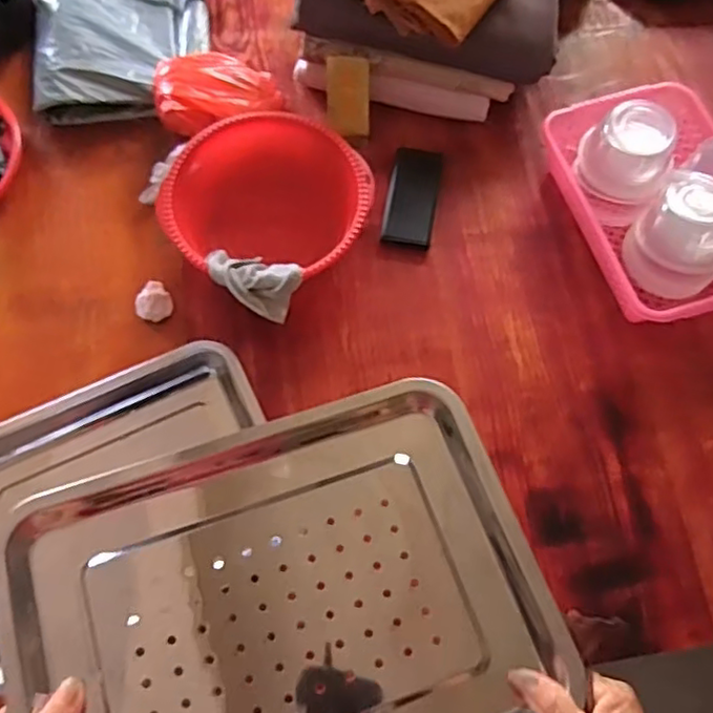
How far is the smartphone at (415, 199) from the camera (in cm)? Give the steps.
Edges: (420, 149), (402, 247)
Real span across the line of sight ≈ 13.0 cm
Apparent span = √((420 − 402)² + (247 − 149)²) = 100 px
Focal length ≈ 680 px
Distance from the camera = focal length × real span / apparent span = 680 × 13.0 / 100 = 88.4 cm
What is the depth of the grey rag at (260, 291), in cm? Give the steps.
Edges: (205, 258), (292, 296)
Real span across the line of sight ≈ 10.6 cm
Apparent span = √((292 − 205)² + (296 − 258)²) = 95 px
Distance from the camera = focal length × real span / apparent span = 680 × 10.6 / 95 = 75.9 cm
